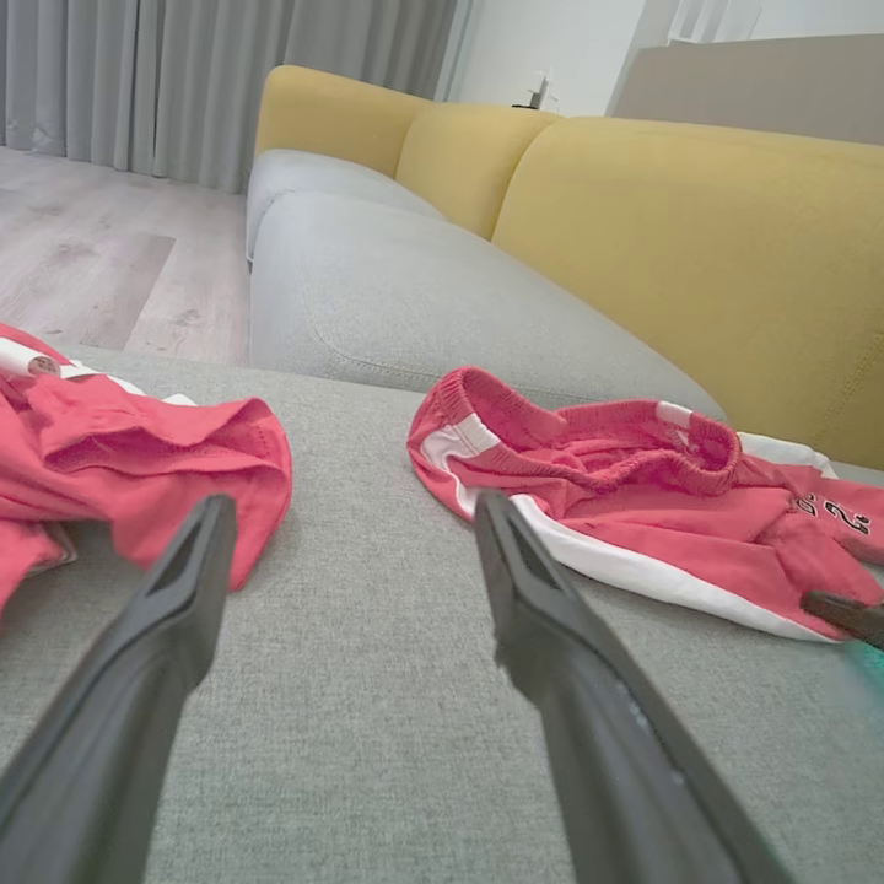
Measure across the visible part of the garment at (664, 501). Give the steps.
Physical size ≈ 23.0 cm
Endpoints: (414, 421), (860, 564)
Apparent size = √((860 - 414)² + (564 - 421)²) = 468 px
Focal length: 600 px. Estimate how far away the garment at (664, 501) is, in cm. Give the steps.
Distance from the camera = focal length · physical size / apparent size = 600 · 23.0 / 468 = 29.5 cm
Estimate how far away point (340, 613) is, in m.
0.225
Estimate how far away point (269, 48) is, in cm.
305.9
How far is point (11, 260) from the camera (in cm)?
160.5
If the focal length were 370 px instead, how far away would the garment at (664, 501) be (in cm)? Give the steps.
Distance from the camera = focal length · physical size / apparent size = 370 · 23.0 / 468 = 18.2 cm
